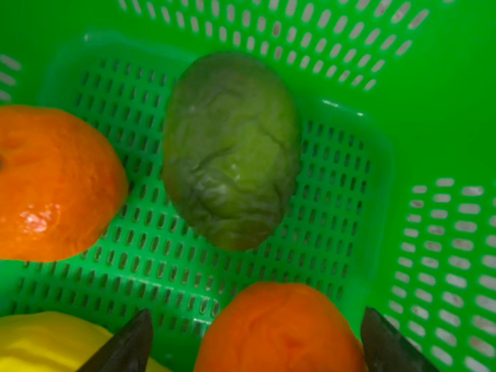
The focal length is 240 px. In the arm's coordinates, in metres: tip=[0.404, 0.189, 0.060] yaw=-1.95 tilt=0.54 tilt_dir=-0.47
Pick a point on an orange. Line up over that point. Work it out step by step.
Orange: pixel (282, 346)
Spot straight below the gripper: (254, 322)
Error right in the image ≈ 0.008 m
Error up in the image ≈ 0.001 m
Image right, in the arm's axes = (cos(yaw), sin(yaw)) = (cos(-1.95), sin(-1.95)) = (-0.370, -0.929)
Image up, in the arm's axes = (-sin(yaw), cos(yaw)) = (0.929, -0.370)
Move = error right × image right + error up × image up = 0.008 × (-0.370, -0.929) + 0.001 × (0.929, -0.370) = (-0.002, -0.008) m
Target = tip + move = (0.404, 0.189) + (-0.002, -0.008) = (0.402, 0.181) m
Length of the move = √((-0.002)² + (-0.008)²) = 0.008 m
Already lined up (within 0.02 m)? 0.008 < 0.02, so yes
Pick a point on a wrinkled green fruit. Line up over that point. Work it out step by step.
Wrinkled green fruit: pixel (231, 150)
Spot straight below the gripper: (254, 322)
Error right in the image ≈ -0.008 m
Error up in the image ≈ 0.059 m
Image right, in the arm's axes = (cos(yaw), sin(yaw)) = (cos(-1.95), sin(-1.95)) = (-0.370, -0.929)
Image up, in the arm's axes = (-sin(yaw), cos(yaw)) = (0.929, -0.370)
Move = error right × image right + error up × image up = -0.008 × (-0.370, -0.929) + 0.059 × (0.929, -0.370) = (0.058, -0.014) m
Target = tip + move = (0.404, 0.189) + (0.058, -0.014) = (0.462, 0.175) m
Length of the move = √(0.058² + (-0.014)²) = 0.060 m
Already lined up (within 0.02 m)? 0.060 ≥ 0.02, so no
